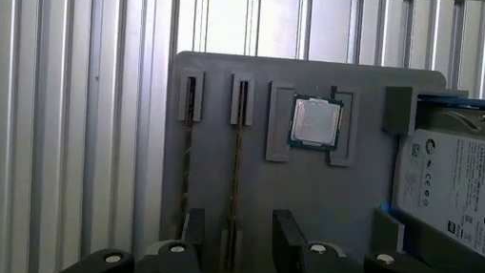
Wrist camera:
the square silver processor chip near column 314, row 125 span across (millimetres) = 33
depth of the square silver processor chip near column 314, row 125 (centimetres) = 26.7
